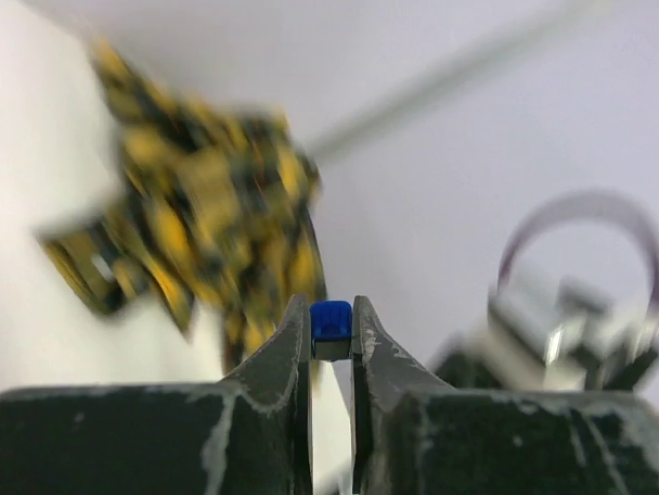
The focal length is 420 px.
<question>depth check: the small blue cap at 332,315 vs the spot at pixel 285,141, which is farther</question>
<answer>spot at pixel 285,141</answer>
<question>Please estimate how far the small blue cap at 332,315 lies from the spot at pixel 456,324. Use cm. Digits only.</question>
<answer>70.6</answer>
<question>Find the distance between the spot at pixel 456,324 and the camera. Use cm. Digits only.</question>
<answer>77.9</answer>
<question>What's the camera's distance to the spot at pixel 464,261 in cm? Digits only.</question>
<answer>79.1</answer>
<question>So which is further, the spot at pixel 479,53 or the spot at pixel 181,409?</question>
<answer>spot at pixel 479,53</answer>
